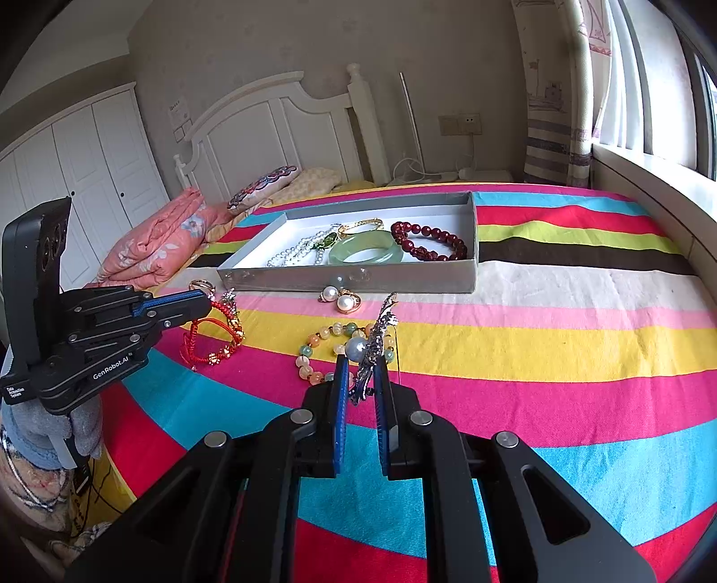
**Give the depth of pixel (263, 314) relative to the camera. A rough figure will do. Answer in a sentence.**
In this image, the depth of pixel (263, 314) is roughly 0.27 m.

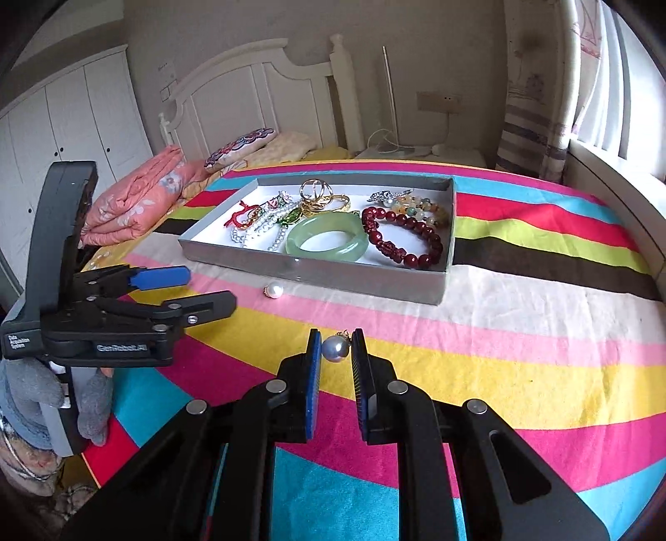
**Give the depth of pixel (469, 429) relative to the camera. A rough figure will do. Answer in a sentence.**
In this image, the depth of pixel (469, 429) is roughly 0.06 m.

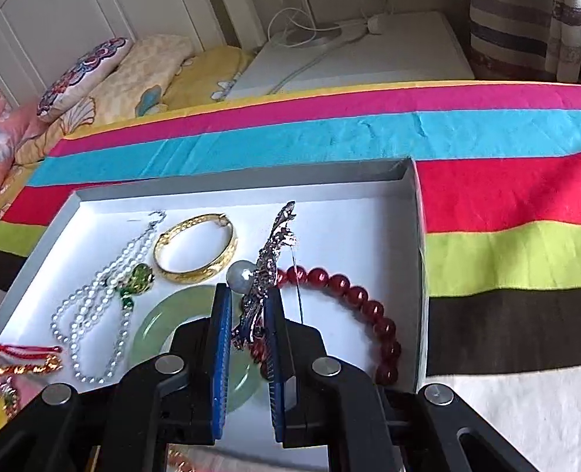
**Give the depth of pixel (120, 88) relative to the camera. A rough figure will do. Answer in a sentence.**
In this image, the depth of pixel (120, 88) is roughly 0.82 m.

